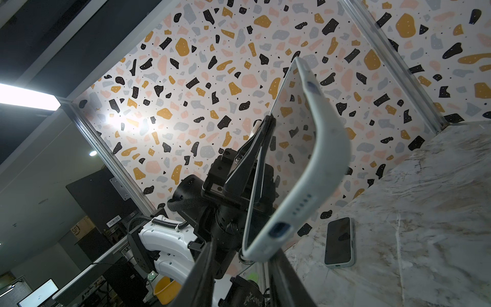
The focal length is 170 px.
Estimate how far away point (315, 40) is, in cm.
63.6
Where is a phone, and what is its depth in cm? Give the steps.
Position in the image: (340, 242)
Edges: (326, 243), (353, 242)
Size in the image = sqrt((353 - 326)^2 + (243 - 242)^2) = 27 px
Real size: about 7.0 cm
Depth = focal length * real size / size in the image = 170 * 7.0 / 27 = 44.1 cm
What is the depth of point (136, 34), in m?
1.997
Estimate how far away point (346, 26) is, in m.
0.620
